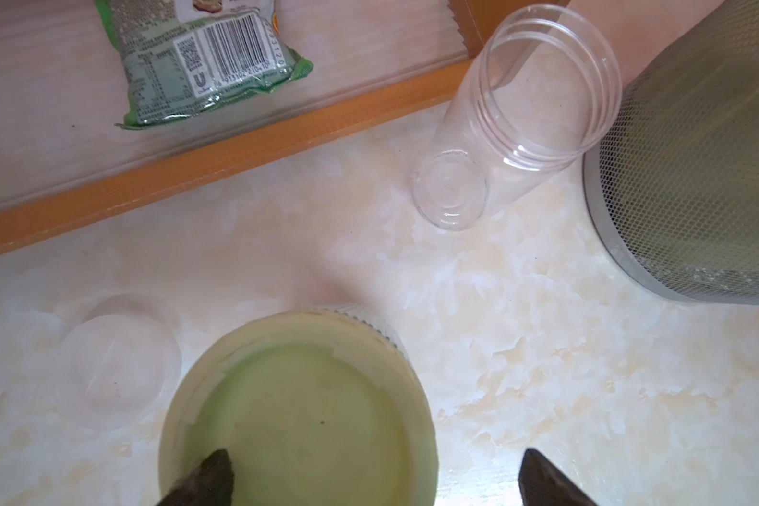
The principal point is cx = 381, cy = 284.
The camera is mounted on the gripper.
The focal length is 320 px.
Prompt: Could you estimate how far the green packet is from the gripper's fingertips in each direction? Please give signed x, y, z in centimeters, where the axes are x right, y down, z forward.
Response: (-10.3, -17.9, 9.9)

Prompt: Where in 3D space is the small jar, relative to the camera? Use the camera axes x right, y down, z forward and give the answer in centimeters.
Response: (6.5, -5.8, 13.7)

